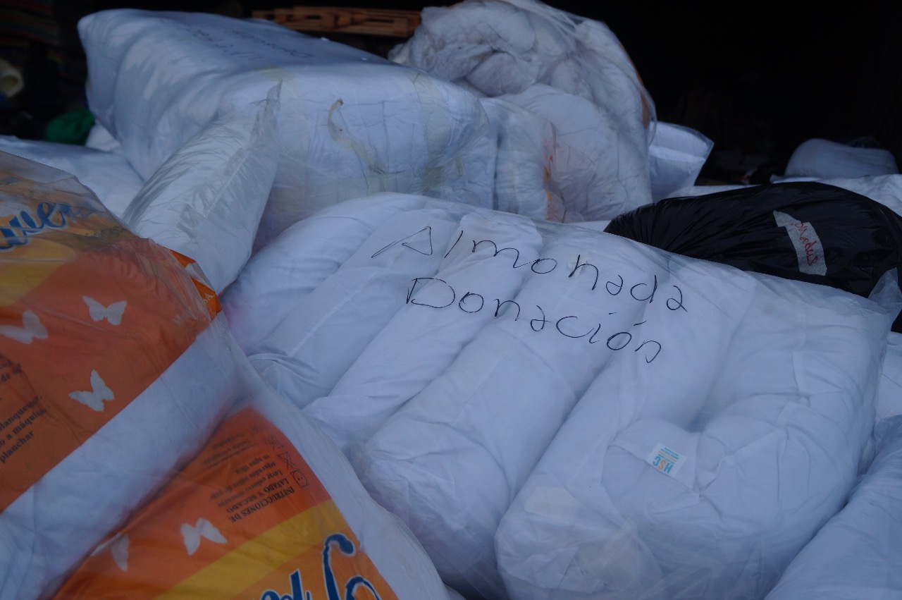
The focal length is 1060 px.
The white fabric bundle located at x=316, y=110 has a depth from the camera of 1.81m.
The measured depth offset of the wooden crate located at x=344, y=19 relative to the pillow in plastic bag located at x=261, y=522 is 2.19m.
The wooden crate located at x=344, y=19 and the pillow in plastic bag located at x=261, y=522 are 2.47m apart.
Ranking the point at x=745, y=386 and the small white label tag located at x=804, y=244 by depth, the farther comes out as the small white label tag located at x=804, y=244.
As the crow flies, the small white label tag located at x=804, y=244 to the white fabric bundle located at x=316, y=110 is 0.83m.
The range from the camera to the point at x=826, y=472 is 1.34m.
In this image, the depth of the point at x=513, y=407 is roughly 1.39m.
